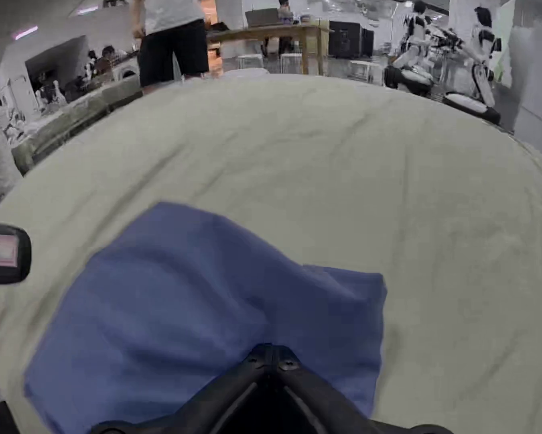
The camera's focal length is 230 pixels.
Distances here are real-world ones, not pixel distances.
Between the point at (329, 61) and the point at (193, 322), the distance is 689.0 centimetres.
The scene depth at the point at (329, 61) is 523.9 centimetres.
Seen from the camera, the point at (365, 373) lies at a depth of 10.3 centimetres.
Between the point at (411, 125) and the point at (348, 232), the one lying at greater depth is the point at (411, 125).
